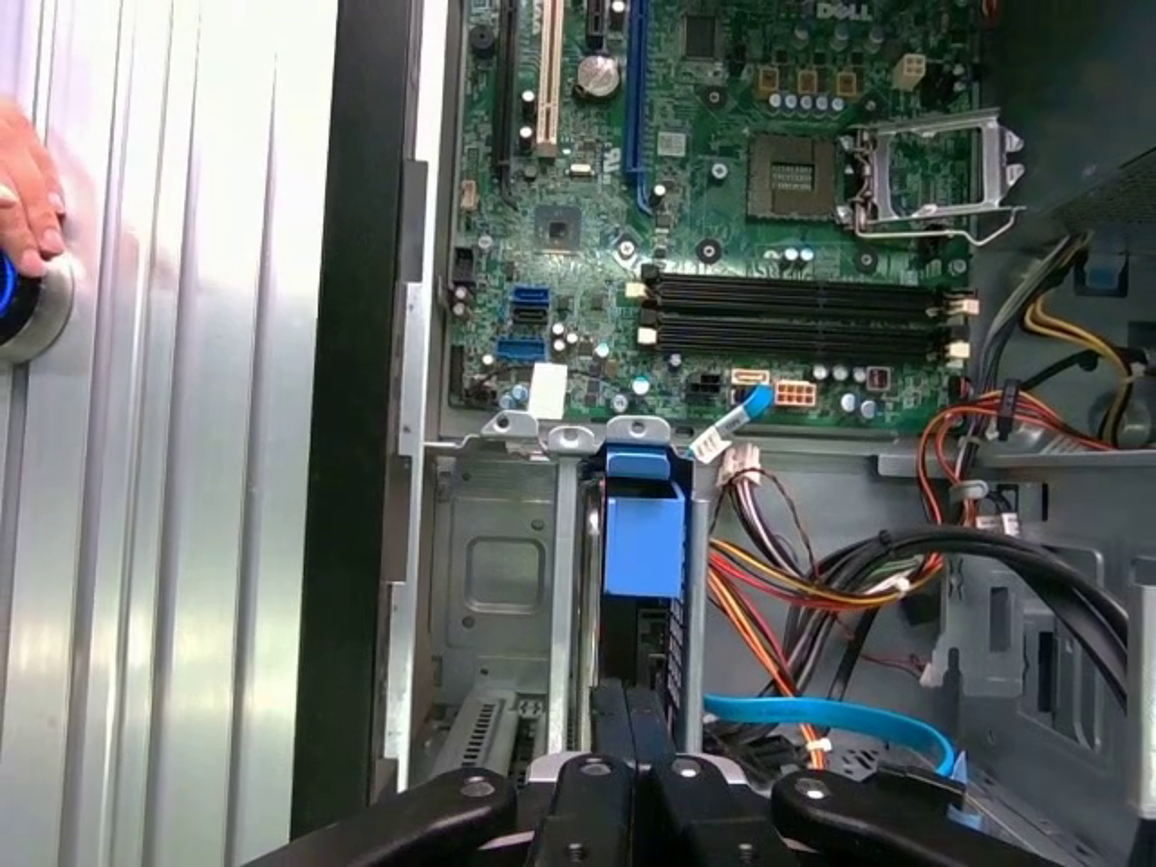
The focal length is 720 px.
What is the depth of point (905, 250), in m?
0.34
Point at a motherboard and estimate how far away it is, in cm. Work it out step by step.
Position in the image: (689, 230)
Edges: (456, 197), (967, 217)
Span in the image = √((967 - 456)² + (217 - 197)²) = 511 px
Actual span ≈ 24.3 cm
Depth = focal length · actual span / span in the image = 720 · 24.3 / 511 = 34.2 cm
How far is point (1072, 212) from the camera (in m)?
0.30
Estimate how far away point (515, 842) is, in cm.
10.2
